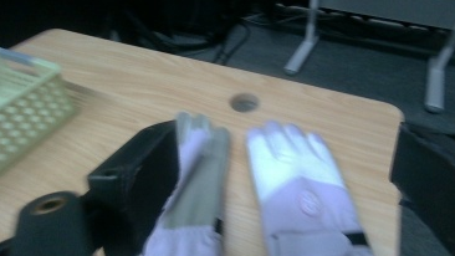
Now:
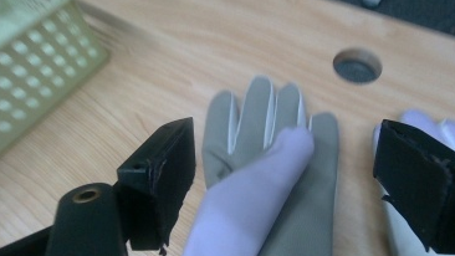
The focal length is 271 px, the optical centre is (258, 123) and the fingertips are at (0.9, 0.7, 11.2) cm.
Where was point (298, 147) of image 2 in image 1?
[199, 138]
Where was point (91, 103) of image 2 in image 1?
[64, 140]
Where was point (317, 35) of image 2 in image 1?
[221, 88]
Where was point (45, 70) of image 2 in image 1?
[34, 118]
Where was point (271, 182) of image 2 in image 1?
[183, 158]
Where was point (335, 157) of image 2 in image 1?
[225, 149]
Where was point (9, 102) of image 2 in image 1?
[8, 139]
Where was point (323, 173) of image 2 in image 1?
[217, 155]
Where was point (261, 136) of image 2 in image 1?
[181, 139]
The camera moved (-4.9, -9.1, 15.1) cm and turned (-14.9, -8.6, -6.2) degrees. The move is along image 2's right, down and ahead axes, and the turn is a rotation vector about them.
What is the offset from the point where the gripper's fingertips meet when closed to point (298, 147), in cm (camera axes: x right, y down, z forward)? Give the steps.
Match in image 1: (199, 138)
Lens distortion: small
With the camera's turn undone = (199, 138) rotated by (14.9, 8.6, 6.2) degrees = (242, 63)
Parallax in y = 63 − 147 = -84 px
Pixels from centre = 63 − 123 = -60 px
Depth = (focal length × move down − pixels from centre × move ahead) ÷ parallax = (271 × (-9.1) − (-60) × 15.1) ÷ (-84) = (-2466.1 − (-906)) ÷ (-84) = -1560.1 ÷ (-84) = 18.6 cm
Right of the camera = (x − centre x) × depth ÷ focal length = (298 − 258) × 18.6 ÷ 271 = 2.7 cm
Down from the camera = (y − centre y) × depth ÷ focal length = (147 − 123) × 18.6 ÷ 271 = 1.6 cm
From the fingertips = (right, down, depth) − fingertips = (2.7, 1.6, 18.6) − (0.9, 0.7, 11.2) = (1.8, 0.9, 7.4) cm
Is that point where the fingertips would close? no
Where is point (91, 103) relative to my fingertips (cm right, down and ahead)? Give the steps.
Match in image 1: (64, 140)
Lens distortion: small
With the camera's turn undone = (64, 140) rotated by (14.9, 8.6, 6.2) degrees = (119, 53)
Parallax in y = 53 − 103 = -50 px
Pixels from centre = 53 − 123 = -70 px
Depth = (focal length × move down − pixels from centre × move ahead) ÷ parallax = (271 × (-9.1) − (-70) × 15.1) ÷ (-50) = (-2466.1 − (-1057)) ÷ (-50) = -1409.1 ÷ (-50) = 28.2 cm
Right of the camera = (x − centre x) × depth ÷ focal length = (91 − 258) × 28.2 ÷ 271 = -17.4 cm
Down from the camera = (y − centre y) × depth ÷ focal length = (103 − 123) × 28.2 ÷ 271 = -2.1 cm
From the fingertips = (right, down, depth) − fingertips = (-17.4, -2.1, 28.2) − (0.9, 0.7, 11.2) = (-18.3, -2.8, 17.0) cm
Is that point where the fingertips would close? no
